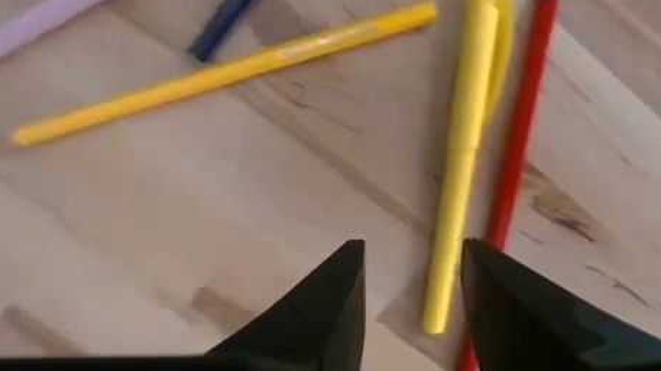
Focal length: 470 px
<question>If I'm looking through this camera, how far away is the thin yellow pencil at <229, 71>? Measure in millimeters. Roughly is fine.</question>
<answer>Roughly 171 mm.</answer>
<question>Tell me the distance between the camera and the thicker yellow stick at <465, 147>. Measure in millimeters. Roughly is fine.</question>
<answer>Roughly 164 mm.</answer>
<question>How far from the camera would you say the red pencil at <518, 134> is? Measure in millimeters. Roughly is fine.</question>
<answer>Roughly 169 mm.</answer>
